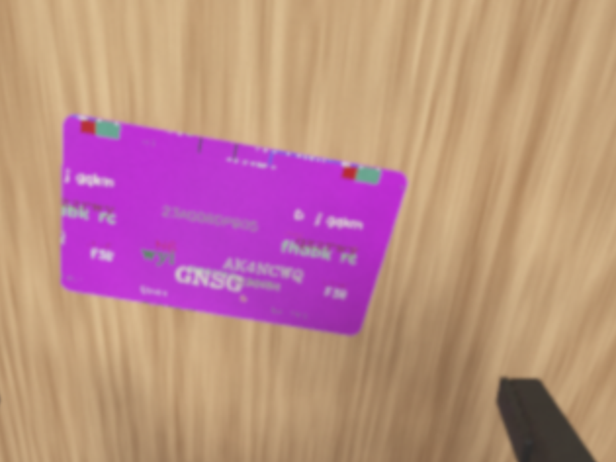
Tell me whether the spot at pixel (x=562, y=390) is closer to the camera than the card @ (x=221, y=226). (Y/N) N.
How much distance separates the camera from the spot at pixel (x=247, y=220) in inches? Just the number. 7.1
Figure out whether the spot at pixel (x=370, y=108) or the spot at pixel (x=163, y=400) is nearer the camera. spot at pixel (x=370, y=108)
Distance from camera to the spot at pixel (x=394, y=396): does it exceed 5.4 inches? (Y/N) Y.
